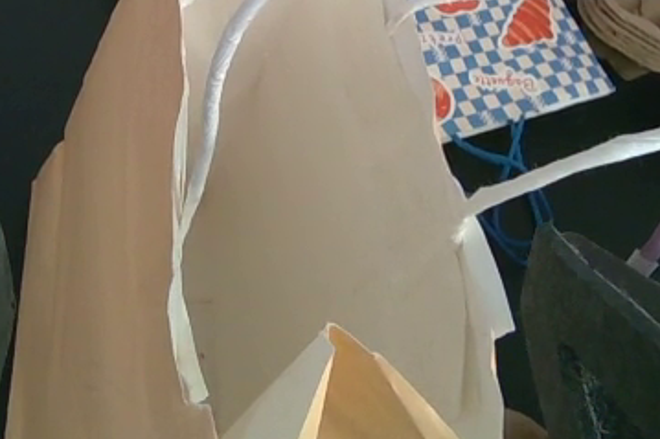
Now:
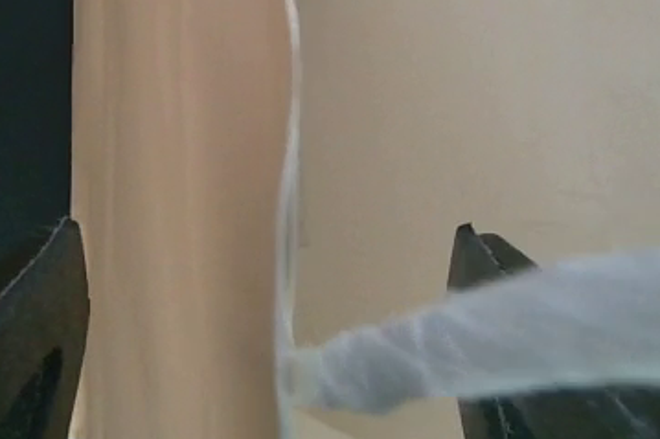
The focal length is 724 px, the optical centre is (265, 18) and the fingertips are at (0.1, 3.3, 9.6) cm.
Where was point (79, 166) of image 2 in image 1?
[26, 350]
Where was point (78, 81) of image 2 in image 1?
[30, 277]
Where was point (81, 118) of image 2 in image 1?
[32, 305]
